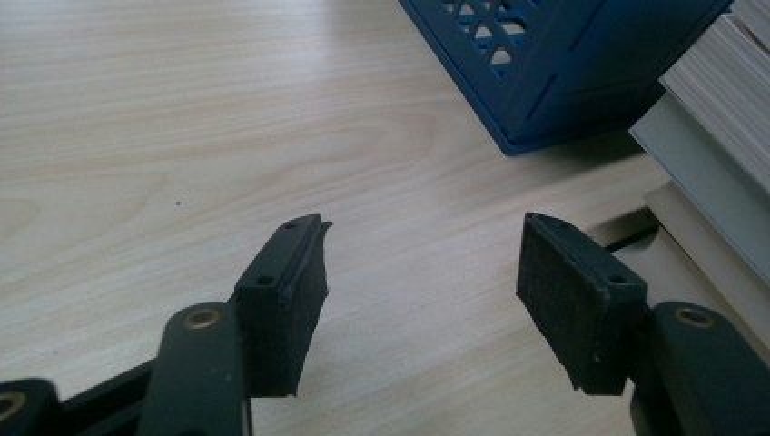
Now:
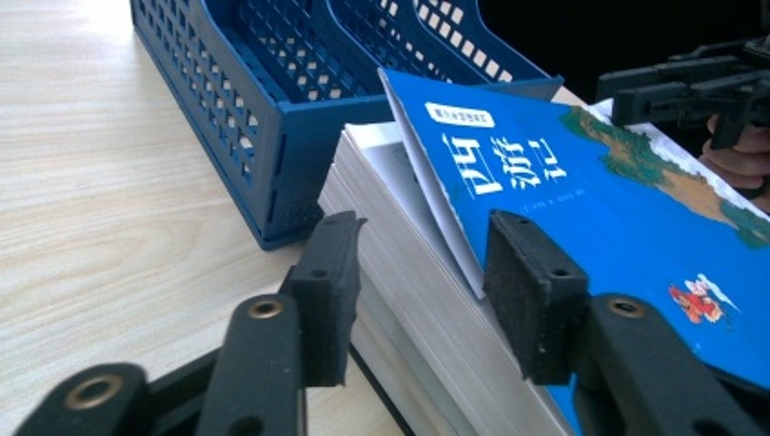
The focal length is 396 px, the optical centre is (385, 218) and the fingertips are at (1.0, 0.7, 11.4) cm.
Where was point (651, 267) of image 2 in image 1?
out of view
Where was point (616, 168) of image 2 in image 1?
out of view
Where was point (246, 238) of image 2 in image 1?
[487, 139]
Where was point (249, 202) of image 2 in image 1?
[492, 97]
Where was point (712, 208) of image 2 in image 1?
out of view
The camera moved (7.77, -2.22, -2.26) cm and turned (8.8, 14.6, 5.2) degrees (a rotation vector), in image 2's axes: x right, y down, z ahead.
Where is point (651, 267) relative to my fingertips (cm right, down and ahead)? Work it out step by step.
Same point in image 1: out of view, so can't triangulate
Depth by eye: about 17.0 cm
Right of the camera = (x - centre x) * depth / focal length = (651 - 385) * 17.0 / 396 = 11.4 cm
Down from the camera = (y - centre y) * depth / focal length = (267 - 218) * 17.0 / 396 = 2.1 cm
From the fingertips = (right, down, depth) - fingertips = (11.4, 2.1, 17.0) - (1.0, 0.7, 11.4) = (10.4, 1.4, 5.6) cm
If I closed now, would that point be between the fingertips? no
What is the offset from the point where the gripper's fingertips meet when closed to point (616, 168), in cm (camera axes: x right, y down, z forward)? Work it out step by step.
Same point in image 1: out of view, so can't triangulate
Depth by eye: about 22.3 cm
Right of the camera = (x - centre x) * depth / focal length = (616 - 385) * 22.3 / 396 = 13.0 cm
Down from the camera = (y - centre y) * depth / focal length = (168 - 218) * 22.3 / 396 = -2.8 cm
From the fingertips = (right, down, depth) - fingertips = (13.0, -2.8, 22.3) - (1.0, 0.7, 11.4) = (12.0, -3.5, 10.9) cm
If I closed now, would that point be between the fingertips? no
